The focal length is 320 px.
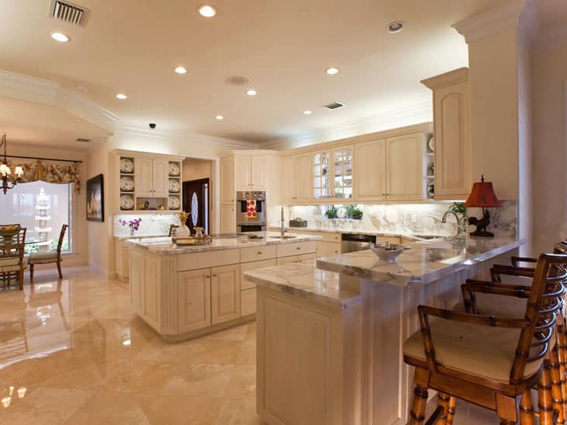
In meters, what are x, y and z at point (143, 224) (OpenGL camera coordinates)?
(-2.77, -0.24, -6.29)

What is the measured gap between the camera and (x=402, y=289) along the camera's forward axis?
5.96 feet

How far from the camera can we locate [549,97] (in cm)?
312

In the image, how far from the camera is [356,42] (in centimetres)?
310

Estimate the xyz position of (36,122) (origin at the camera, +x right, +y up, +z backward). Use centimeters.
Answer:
(-370, 135, -468)

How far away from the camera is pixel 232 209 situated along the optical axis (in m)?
6.71

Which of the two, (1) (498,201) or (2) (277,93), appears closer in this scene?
(1) (498,201)

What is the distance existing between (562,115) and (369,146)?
2.59 m

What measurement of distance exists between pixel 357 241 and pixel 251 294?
93.5 inches

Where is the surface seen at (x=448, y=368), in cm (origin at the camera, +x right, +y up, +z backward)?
(69, -65, -140)

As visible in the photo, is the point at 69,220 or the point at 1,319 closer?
the point at 1,319

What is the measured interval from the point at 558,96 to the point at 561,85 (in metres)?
0.10

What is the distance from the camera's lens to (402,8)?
2.60 meters

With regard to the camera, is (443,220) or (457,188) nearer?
(457,188)

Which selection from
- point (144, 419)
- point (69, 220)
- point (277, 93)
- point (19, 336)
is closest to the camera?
point (144, 419)

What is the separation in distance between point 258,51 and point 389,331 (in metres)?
2.80

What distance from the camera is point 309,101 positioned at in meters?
4.79

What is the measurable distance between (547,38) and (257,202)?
478cm

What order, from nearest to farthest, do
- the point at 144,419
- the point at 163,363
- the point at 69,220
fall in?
the point at 144,419
the point at 163,363
the point at 69,220

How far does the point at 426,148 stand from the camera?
4792 mm

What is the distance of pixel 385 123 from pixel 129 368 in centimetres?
499

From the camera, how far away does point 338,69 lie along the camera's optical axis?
3.69 m

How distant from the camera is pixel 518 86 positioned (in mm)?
2693
